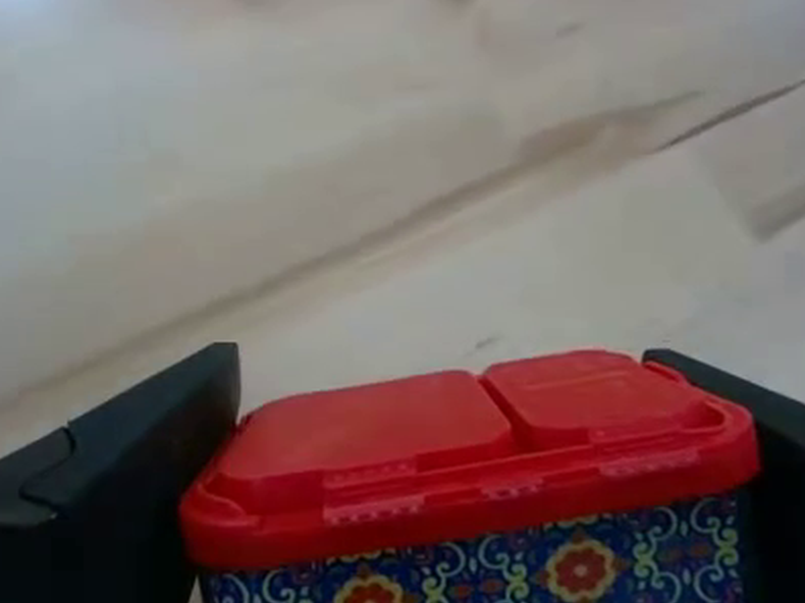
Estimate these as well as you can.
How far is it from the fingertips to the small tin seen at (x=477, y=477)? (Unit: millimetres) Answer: Looks like 41 mm.
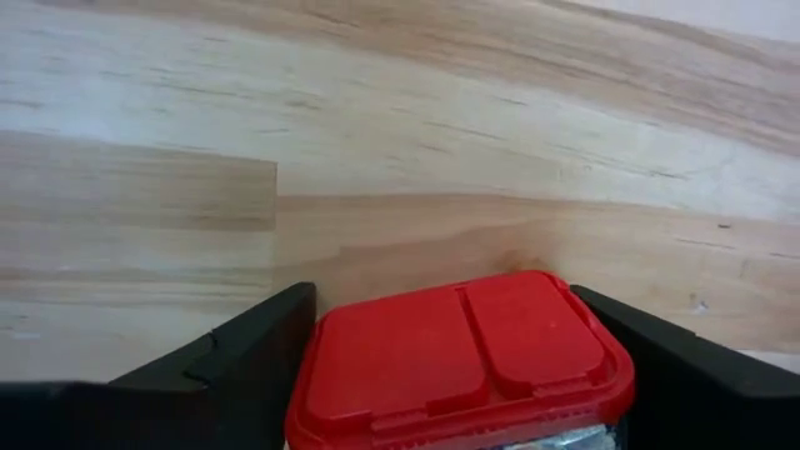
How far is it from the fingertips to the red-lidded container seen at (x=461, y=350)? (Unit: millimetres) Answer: Looks like 34 mm.
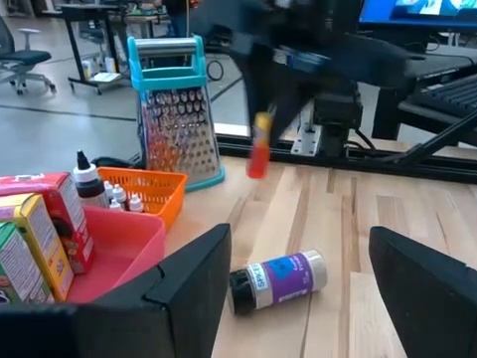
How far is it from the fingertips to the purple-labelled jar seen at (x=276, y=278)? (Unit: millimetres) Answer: Looks like 248 mm.
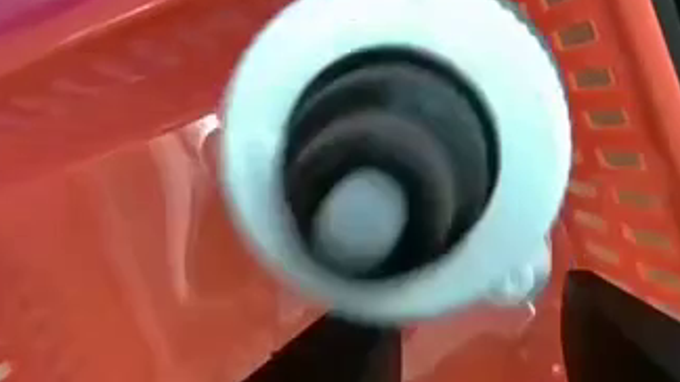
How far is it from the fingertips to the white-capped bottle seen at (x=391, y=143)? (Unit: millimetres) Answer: Looks like 68 mm.
